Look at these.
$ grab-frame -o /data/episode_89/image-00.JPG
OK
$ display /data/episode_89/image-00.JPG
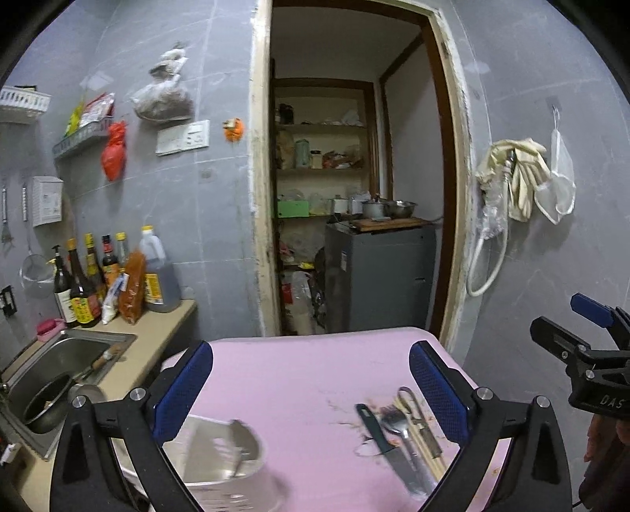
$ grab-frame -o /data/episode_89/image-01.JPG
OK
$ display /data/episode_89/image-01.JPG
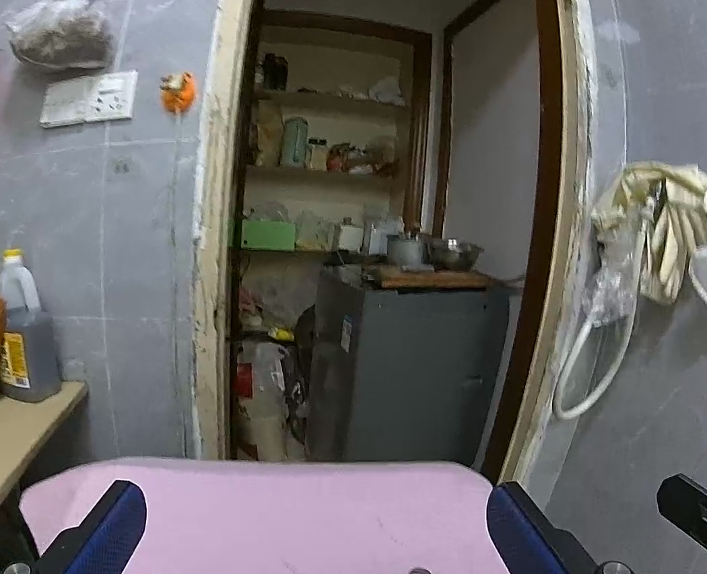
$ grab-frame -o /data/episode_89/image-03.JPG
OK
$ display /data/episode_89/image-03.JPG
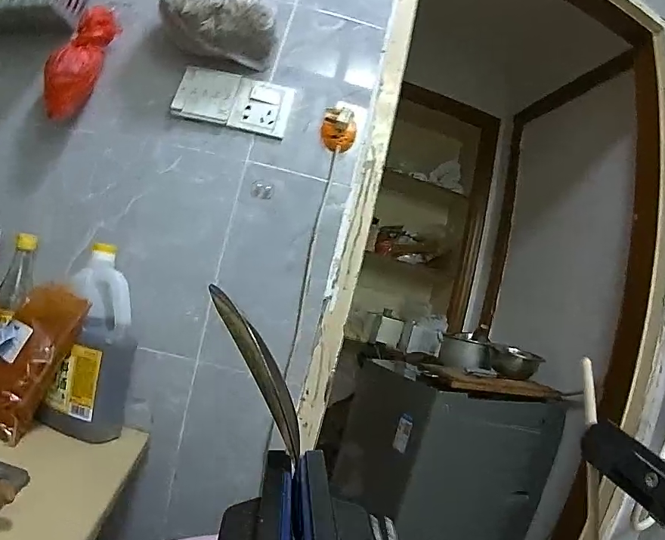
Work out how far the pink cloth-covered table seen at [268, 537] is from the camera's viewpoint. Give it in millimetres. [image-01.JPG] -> 347 mm.
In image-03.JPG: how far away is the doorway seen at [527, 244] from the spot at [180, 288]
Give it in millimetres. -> 1535 mm.
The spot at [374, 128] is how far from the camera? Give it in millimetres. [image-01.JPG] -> 2060 mm.
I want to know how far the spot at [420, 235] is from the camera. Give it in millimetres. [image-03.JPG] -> 2196 mm.
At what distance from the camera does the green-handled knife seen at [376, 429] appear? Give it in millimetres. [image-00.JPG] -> 283 mm.
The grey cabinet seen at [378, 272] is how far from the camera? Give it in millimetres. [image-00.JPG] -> 1156 mm.
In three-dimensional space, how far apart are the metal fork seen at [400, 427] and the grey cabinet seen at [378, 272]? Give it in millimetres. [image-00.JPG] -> 928 mm.
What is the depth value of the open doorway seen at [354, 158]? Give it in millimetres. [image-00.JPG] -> 1892 mm.
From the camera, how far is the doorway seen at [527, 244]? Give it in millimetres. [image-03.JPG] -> 1788 mm.
